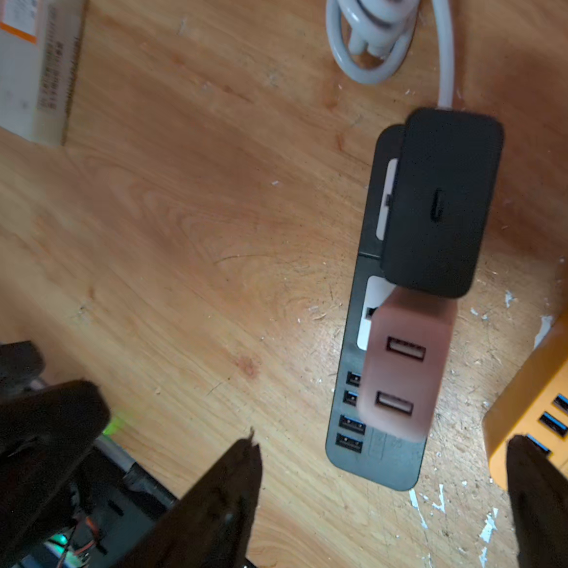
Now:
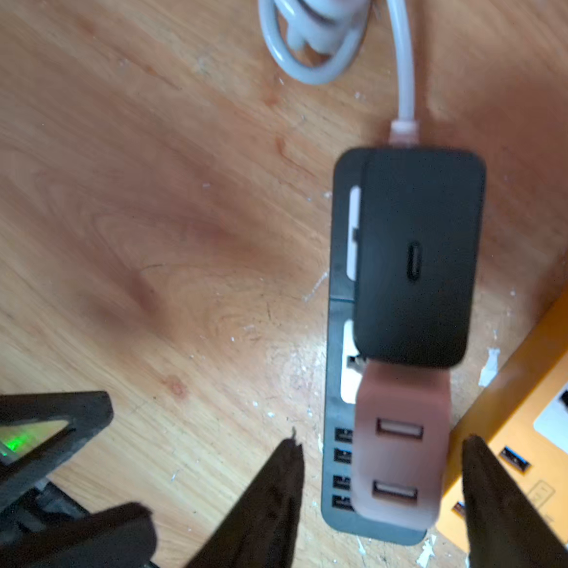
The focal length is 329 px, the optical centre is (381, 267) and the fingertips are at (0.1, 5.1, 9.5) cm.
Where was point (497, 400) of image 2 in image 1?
[546, 357]
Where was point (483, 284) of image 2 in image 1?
[533, 254]
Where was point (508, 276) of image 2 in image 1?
[557, 244]
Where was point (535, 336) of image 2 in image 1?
out of view
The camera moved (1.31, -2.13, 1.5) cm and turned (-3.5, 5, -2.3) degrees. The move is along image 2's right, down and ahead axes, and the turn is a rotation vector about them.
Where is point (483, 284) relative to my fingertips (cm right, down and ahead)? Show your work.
Same point in image 1: (533, 254)
Lens distortion: small
Corrected for the turn = (533, 254) rotated by (3.5, -5, 2.3) degrees = (501, 240)
Parallax in y = 240 − 284 = -44 px
Pixels from centre = 240 − 267 = -27 px
Depth = (focal length × move down − pixels from centre × move ahead) / parallax = (329 × (-2.13) − (-27) × 1.5) / (-44) = (-700.77 − (-40.5)) / (-44) = -660.27 / (-44) = 15.0 cm
Right of the camera = (x − centre x) × depth / focal length = (483 − 381) × 15.0 / 329 = 4.7 cm
Down from the camera = (y − centre y) × depth / focal length = (284 − 267) × 15.0 / 329 = 0.8 cm
From the fingertips = (right, down, depth) − fingertips = (4.7, 0.8, 15.0) − (0.1, 5.1, 9.5) = (4.6, -4.3, 5.5) cm
If I closed now, would that point be between the fingertips? no
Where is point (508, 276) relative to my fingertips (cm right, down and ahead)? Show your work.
Same point in image 1: (557, 244)
Lens distortion: small
Corrected for the turn = (557, 244) rotated by (3.5, -5, 2.3) degrees = (524, 231)
Parallax in y = 231 − 276 = -45 px
Pixels from centre = 231 − 267 = -36 px
Depth = (focal length × move down − pixels from centre × move ahead) / parallax = (329 × (-2.13) − (-36) × 1.5) / (-45) = (-700.77 − (-54)) / (-45) = -646.77 / (-45) = 14.4 cm
Right of the camera = (x − centre x) × depth / focal length = (508 − 381) × 14.4 / 329 = 5.6 cm
Down from the camera = (y − centre y) × depth / focal length = (276 − 267) × 14.4 / 329 = 0.4 cm
From the fingertips = (right, down, depth) − fingertips = (5.6, 0.4, 14.4) − (0.1, 5.1, 9.5) = (5.5, -4.7, 4.9) cm
If I closed now, would that point be between the fingertips? no
